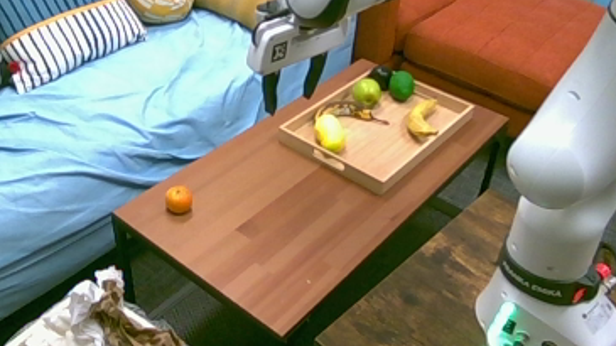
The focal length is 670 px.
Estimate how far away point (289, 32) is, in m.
1.036
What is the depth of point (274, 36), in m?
1.017
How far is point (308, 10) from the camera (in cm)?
88.4
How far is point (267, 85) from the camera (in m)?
1.105
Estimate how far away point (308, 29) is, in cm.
104.7
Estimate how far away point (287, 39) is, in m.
1.046
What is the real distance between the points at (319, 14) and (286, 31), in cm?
15.4
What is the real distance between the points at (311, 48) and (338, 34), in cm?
6.3
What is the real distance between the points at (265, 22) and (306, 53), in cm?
11.3
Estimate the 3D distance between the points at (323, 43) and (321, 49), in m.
0.012
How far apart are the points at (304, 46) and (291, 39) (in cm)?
3.7
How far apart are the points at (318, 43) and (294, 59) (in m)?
0.053
